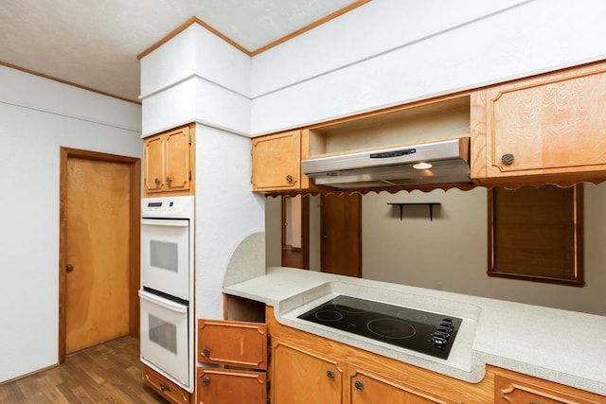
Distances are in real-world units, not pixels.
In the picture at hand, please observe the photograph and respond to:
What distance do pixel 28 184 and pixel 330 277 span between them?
2634 millimetres

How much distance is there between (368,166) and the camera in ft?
4.92

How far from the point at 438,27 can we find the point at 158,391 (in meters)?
2.91

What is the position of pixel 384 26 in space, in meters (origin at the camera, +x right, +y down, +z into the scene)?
(0.45, -0.96, 1.53)

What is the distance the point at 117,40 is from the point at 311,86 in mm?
1366

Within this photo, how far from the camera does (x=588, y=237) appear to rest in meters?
2.81

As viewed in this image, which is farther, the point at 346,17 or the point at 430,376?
the point at 346,17

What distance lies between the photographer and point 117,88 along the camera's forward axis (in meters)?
2.70

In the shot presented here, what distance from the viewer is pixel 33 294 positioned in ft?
7.79

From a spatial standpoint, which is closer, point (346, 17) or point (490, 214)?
point (346, 17)

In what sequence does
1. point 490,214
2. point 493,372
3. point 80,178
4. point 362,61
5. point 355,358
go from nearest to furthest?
point 493,372 → point 355,358 → point 362,61 → point 80,178 → point 490,214

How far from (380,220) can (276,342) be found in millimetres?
2958

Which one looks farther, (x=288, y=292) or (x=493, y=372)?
(x=288, y=292)

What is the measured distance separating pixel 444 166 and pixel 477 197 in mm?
2514

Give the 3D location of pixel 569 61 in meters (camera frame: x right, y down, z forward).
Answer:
(1.05, -0.55, 1.11)

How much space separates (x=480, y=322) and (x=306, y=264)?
3.42m

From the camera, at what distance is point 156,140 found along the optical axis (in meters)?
2.03

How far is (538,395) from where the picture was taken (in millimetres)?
960

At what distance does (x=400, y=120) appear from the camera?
1721 millimetres

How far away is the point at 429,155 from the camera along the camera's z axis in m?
1.31

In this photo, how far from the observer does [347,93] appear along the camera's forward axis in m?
1.68

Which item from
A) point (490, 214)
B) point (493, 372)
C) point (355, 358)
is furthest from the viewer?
point (490, 214)

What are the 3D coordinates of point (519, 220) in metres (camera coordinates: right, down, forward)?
(2.45, 0.21, 3.18)
